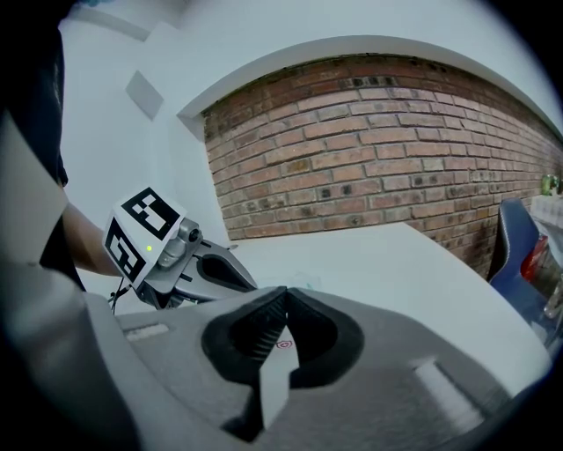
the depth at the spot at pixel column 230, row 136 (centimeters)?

52.8 cm.

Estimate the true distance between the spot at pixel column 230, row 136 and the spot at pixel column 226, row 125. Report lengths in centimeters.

6.6 cm.

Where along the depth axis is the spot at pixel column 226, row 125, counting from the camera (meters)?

0.518 m.

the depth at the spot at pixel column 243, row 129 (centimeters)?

50.4 cm.

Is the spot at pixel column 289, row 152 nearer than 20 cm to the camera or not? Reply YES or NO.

NO.

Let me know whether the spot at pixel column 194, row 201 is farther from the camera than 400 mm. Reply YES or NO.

YES.

